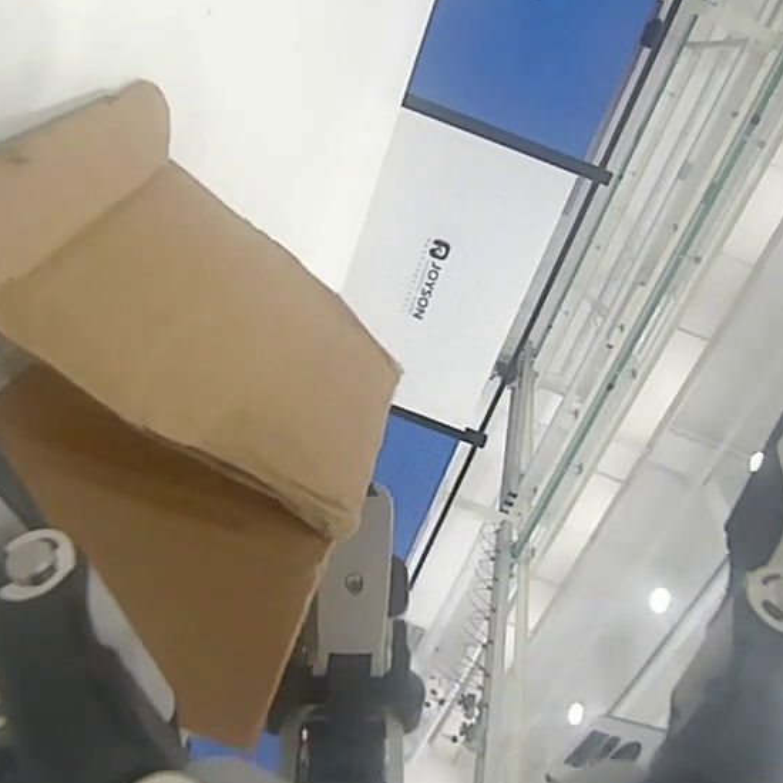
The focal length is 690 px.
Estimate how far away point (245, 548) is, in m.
0.14
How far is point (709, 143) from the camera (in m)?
5.19
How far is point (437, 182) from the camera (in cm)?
306.0
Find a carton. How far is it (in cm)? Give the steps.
Position in the image: (194, 416)
Edges: (23, 137), (315, 585)
Size in the image = sqrt((315 - 23)^2 + (585 - 137)^2) = 535 px
Actual size: about 9.9 cm
Depth = focal length * actual size / size in the image = 690 * 9.9 / 535 = 12.8 cm
